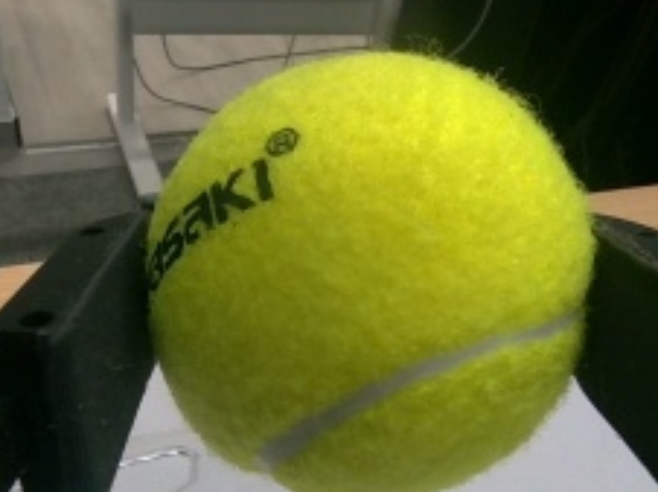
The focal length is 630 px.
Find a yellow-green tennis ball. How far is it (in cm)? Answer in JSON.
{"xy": [365, 275], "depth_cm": 6.3}
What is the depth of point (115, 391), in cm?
8.6
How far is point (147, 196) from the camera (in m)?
1.541
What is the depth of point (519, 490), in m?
0.315
